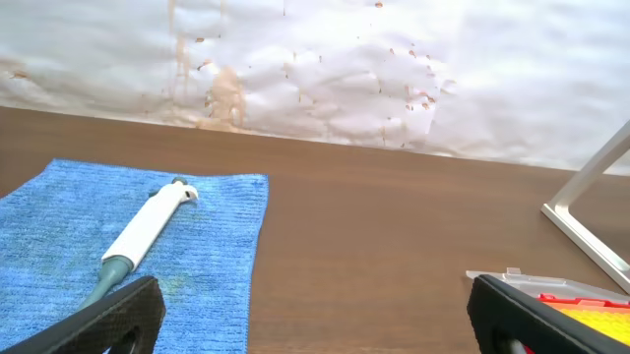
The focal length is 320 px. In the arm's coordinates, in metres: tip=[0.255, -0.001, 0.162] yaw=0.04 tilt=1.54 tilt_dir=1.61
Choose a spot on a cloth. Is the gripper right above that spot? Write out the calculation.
Cloth: at (66, 212)
Spot straight below the gripper: below the picture
Gap right in the picture ≈ -0.263 m
Gap up in the picture ≈ 0.205 m
Picture right, in the arm's axes = (cos(yaw), sin(yaw)) = (cos(0.04), sin(0.04)) = (0.999, 0.040)
Picture up, in the arm's axes = (-sin(yaw), cos(yaw)) = (-0.040, 0.999)
Move = gap right × picture right + gap up × picture up = -0.263 × (0.999, 0.040) + 0.205 × (-0.040, 0.999) = (-0.271, 0.194) m
Target = tip + move = (0.255, -0.001) + (-0.271, 0.194) = (-0.016, 0.193) m
Length of the move = √((-0.271)² + 0.194²) = 0.333 m
Lined up (within 0.02 m)? 0.333 ≥ 0.02, so no
